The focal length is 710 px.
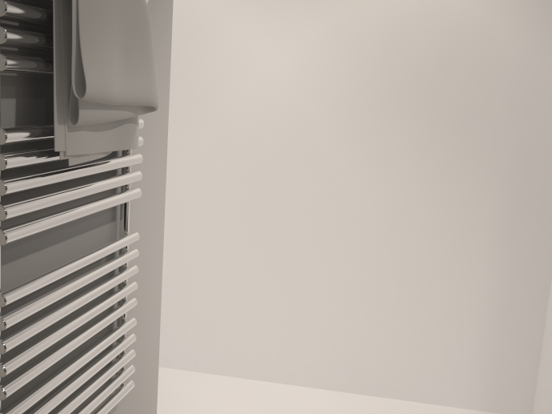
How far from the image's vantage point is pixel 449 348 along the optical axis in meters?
2.94

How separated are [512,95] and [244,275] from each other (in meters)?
1.34

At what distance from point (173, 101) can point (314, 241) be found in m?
0.84

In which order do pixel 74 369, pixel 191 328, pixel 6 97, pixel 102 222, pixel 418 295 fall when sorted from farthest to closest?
pixel 191 328
pixel 418 295
pixel 102 222
pixel 74 369
pixel 6 97

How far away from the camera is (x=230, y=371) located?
316cm

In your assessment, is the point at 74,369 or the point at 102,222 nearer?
the point at 74,369

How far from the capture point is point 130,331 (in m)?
1.58

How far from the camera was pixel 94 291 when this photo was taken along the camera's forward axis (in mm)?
1285

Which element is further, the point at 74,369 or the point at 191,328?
the point at 191,328

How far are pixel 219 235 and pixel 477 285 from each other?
1109 millimetres

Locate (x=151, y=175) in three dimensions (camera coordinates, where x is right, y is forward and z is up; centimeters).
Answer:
(-28, 161, 7)

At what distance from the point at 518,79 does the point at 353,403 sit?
1.48 metres

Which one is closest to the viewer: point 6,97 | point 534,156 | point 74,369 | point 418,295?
point 6,97

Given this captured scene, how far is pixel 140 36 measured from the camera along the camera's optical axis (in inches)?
48.6

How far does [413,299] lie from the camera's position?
2.94 metres

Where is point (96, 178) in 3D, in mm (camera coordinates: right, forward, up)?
(-333, 1344, 52)

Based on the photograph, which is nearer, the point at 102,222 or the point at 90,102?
the point at 90,102

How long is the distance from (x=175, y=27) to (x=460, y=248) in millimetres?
1488

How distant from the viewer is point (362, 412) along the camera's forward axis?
2.88 m

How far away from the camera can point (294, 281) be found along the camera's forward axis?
304 centimetres

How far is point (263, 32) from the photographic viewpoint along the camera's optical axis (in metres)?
2.90

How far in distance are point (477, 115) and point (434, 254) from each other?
0.59 metres

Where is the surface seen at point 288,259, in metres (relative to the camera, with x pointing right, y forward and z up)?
(0.05, 3.03, -0.23)
